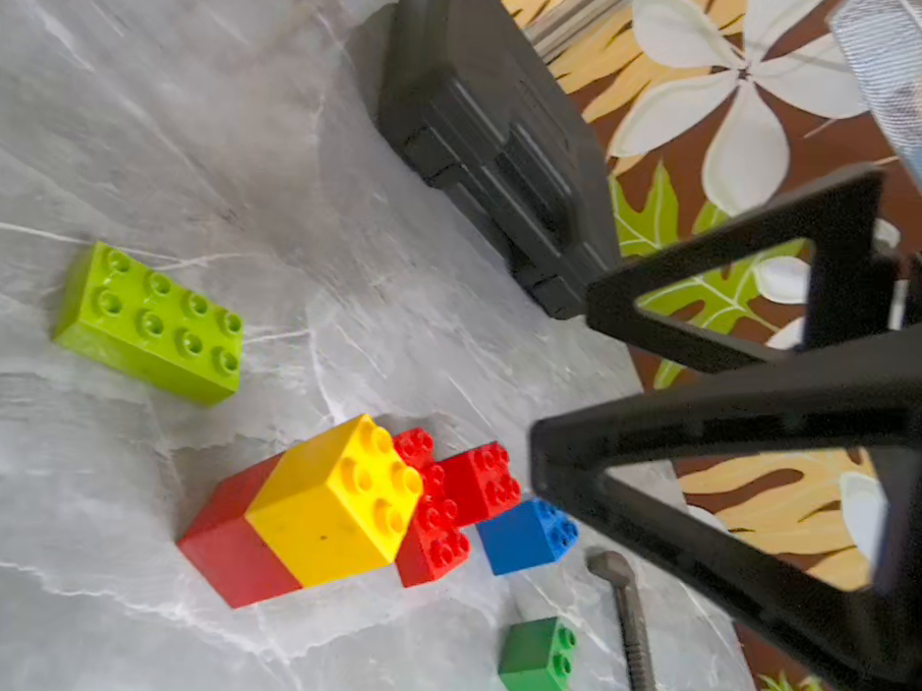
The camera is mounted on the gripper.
**Question:** Across the image, toward the yellow brick at (332, 509), which way does the lime brick at (135, 323) need to go? Left or right?
**Answer:** Right.

**Question:** Is the width of the yellow brick at (332, 509) shorter than 70mm?
**Answer:** Yes.

**Question:** Which vertical direction in the frame gets the yellow brick at (332, 509) over to the lime brick at (135, 323)?
**Answer:** Up.

